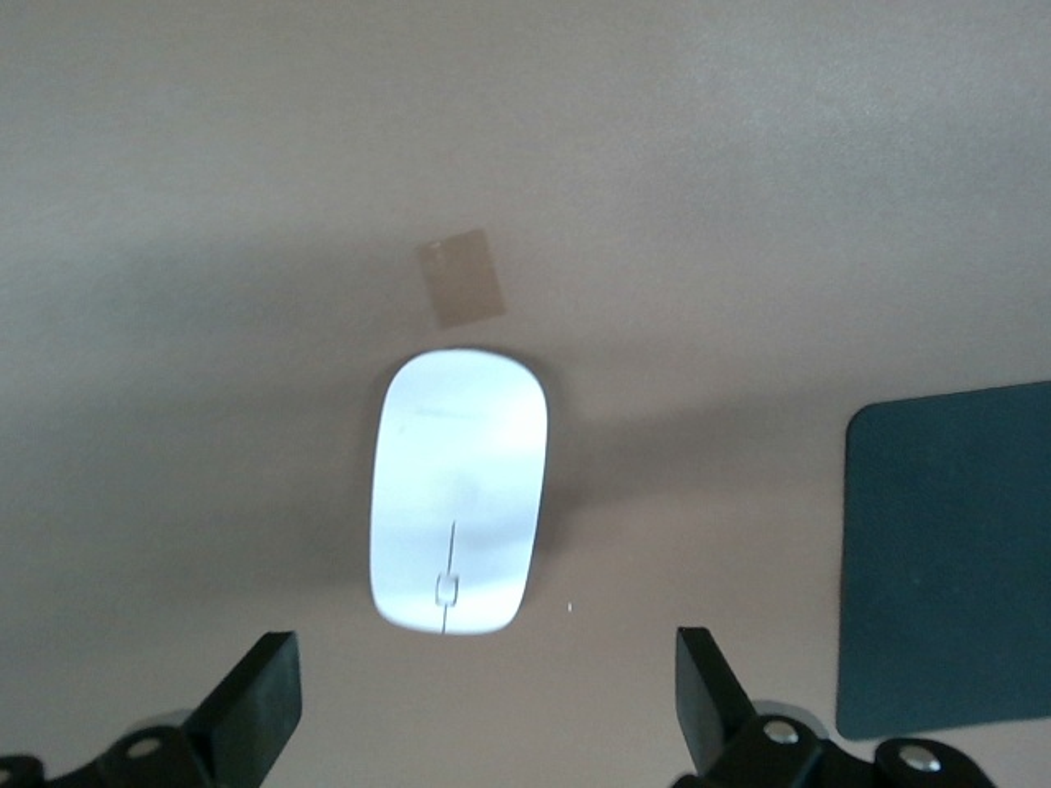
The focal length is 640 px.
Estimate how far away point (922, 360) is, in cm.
23.6
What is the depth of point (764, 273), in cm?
22.4
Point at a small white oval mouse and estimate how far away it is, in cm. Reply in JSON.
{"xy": [462, 442], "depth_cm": 22.4}
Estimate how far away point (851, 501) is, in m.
0.25
